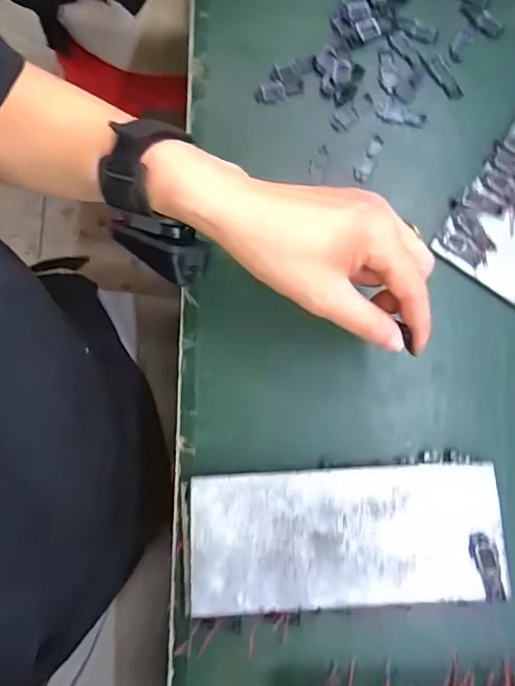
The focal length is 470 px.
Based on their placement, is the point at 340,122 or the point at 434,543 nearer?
the point at 434,543

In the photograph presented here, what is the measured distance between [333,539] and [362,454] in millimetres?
57

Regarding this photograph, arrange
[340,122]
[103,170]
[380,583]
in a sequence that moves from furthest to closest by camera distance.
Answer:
[340,122] > [380,583] > [103,170]

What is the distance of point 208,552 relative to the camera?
1.058 feet

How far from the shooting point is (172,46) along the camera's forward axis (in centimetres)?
58.3

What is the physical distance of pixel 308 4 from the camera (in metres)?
0.371

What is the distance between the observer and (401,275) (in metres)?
0.243

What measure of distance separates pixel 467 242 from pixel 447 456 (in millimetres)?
155

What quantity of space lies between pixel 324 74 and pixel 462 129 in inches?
4.74

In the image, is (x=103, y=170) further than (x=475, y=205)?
No

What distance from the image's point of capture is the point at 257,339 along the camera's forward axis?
352mm

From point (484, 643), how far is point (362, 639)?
7.8 centimetres

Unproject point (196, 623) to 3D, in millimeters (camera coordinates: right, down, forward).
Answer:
(-38, 176, 327)

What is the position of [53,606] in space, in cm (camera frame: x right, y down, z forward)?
(-12.7, 16.2, 32.7)

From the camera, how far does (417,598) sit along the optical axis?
0.313 m

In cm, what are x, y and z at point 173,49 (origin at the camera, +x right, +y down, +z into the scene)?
(-11.1, -38.9, 58.6)

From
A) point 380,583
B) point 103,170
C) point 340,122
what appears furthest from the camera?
point 340,122

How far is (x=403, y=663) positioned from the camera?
1.059 feet

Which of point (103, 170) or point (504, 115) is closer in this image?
point (103, 170)

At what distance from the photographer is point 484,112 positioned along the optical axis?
0.345m

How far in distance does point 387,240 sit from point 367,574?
0.214 meters

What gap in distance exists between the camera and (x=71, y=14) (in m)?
0.553

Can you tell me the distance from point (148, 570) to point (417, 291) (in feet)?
1.272
